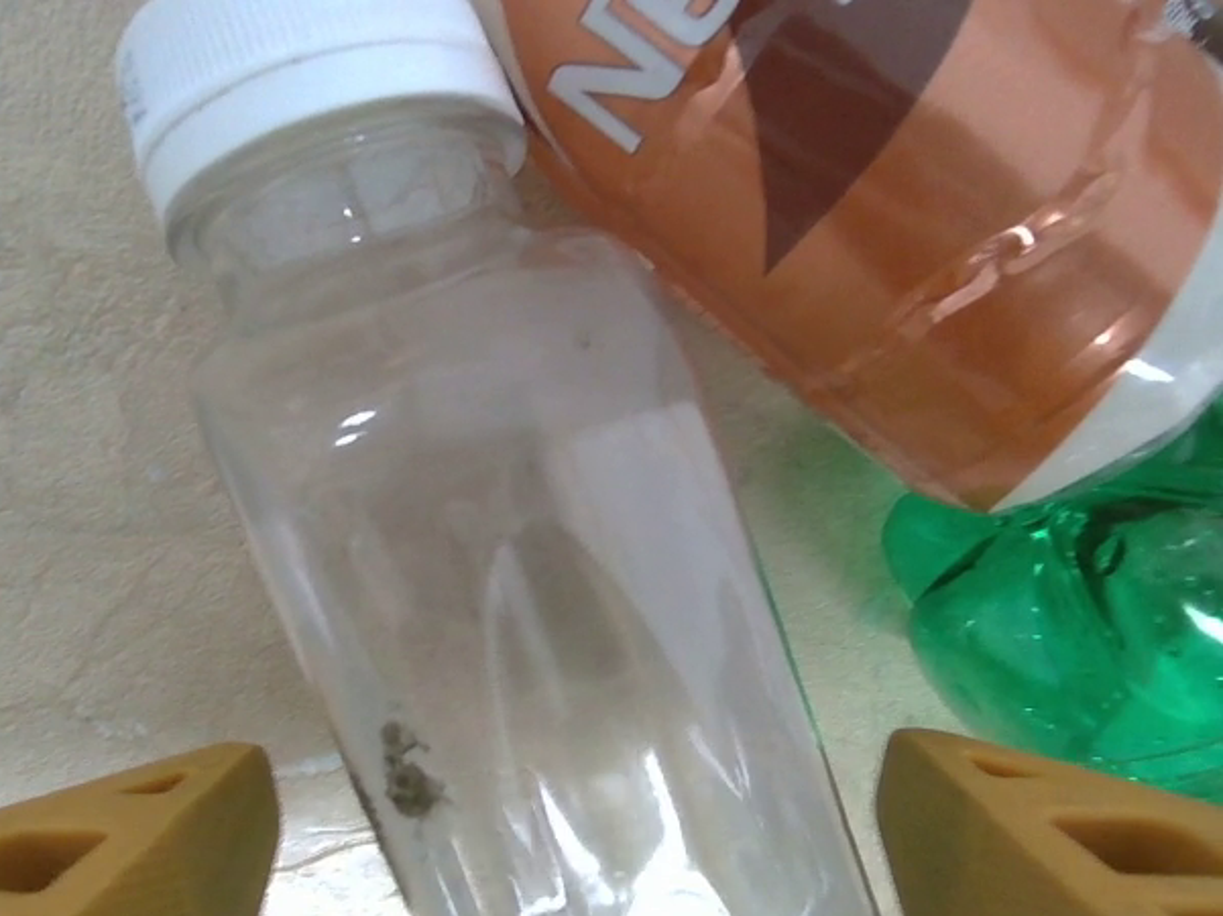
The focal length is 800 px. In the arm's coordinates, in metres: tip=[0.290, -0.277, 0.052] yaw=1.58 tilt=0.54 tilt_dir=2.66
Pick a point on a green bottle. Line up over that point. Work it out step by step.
Green bottle: at (1081, 611)
Going straight down, the gripper lands at: (510, 700)
Error right in the image ≈ 0.062 m
Error up in the image ≈ 0.019 m
Image right, in the arm's axes = (cos(yaw), sin(yaw)) = (cos(1.58), sin(1.58)) = (-0.009, 1.000)
Image up, in the arm's axes = (-sin(yaw), cos(yaw)) = (-1.000, -0.009)
Move = error right · image right + error up · image up = 0.062 · (-0.009, 1.000) + 0.019 · (-1.000, -0.009) = (-0.020, 0.062) m
Goal = tip + move = (0.290, -0.277) + (-0.020, 0.062) = (0.270, -0.215) m
Length of the move = √((-0.020)² + 0.062²) = 0.065 m
Lined up before moving (within 0.02 m)? 0.065 ≥ 0.02, so no
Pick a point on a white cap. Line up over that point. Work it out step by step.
White cap: at (308, 82)
Going straight down, the gripper lands at: (510, 700)
Error right in the image ≈ -0.030 m
Error up in the image ≈ 0.070 m
Image right, in the arm's axes = (cos(yaw), sin(yaw)) = (cos(1.58), sin(1.58)) = (-0.009, 1.000)
Image up, in the arm's axes = (-sin(yaw), cos(yaw)) = (-1.000, -0.009)
Move = error right · image right + error up · image up = -0.030 · (-0.009, 1.000) + 0.070 · (-1.000, -0.009) = (-0.070, -0.031) m
Goal = tip + move = (0.290, -0.277) + (-0.070, -0.031) = (0.220, -0.308) m
Length of the move = √((-0.070)² + (-0.031)²) = 0.077 m
Lined up before moving (within 0.02 m)? 0.077 ≥ 0.02, so no
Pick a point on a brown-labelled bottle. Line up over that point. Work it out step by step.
Brown-labelled bottle: at (898, 224)
Going straight down, the gripper lands at: (510, 700)
Error right in the image ≈ 0.028 m
Error up in the image ≈ 0.061 m
Image right, in the arm's axes = (cos(yaw), sin(yaw)) = (cos(1.58), sin(1.58)) = (-0.009, 1.000)
Image up, in the arm's axes = (-sin(yaw), cos(yaw)) = (-1.000, -0.009)
Move = error right · image right + error up · image up = 0.028 · (-0.009, 1.000) + 0.061 · (-1.000, -0.009) = (-0.061, 0.027) m
Goal = tip + move = (0.290, -0.277) + (-0.061, 0.027) = (0.229, -0.250) m
Length of the move = √((-0.061)² + 0.027²) = 0.067 m
Lined up before moving (within 0.02 m)? 0.067 ≥ 0.02, so no
